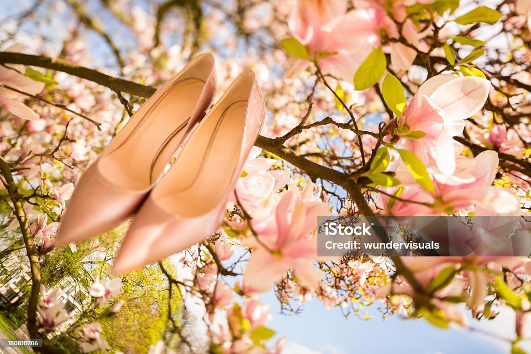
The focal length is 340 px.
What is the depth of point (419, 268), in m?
0.206
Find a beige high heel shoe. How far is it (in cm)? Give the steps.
Position in the image: (197, 179)
Edge pixels: (122, 272), (259, 89)
Apparent size = √((259 - 122)² + (272 - 89)²) = 229 px
Actual size ≈ 21.9 cm
Distance from the camera = focal length · actual size / apparent size = 340 · 21.9 / 229 = 32.5 cm
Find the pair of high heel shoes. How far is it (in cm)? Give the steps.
Position in the image: (189, 175)
Edge pixels: (59, 245), (252, 73)
Apparent size = √((252 - 59)² + (245 - 73)²) = 259 px
Actual size ≈ 25.5 cm
Distance from the camera = focal length · actual size / apparent size = 340 · 25.5 / 259 = 33.5 cm
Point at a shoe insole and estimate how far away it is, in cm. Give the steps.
Position in the image: (205, 164)
Edge pixels: (174, 213), (244, 101)
Apparent size = √((244 - 174)² + (213 - 101)²) = 132 px
Actual size ≈ 13.8 cm
Distance from the camera = focal length · actual size / apparent size = 340 · 13.8 / 132 = 35.5 cm
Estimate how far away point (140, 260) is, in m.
0.249
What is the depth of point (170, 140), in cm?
38.2
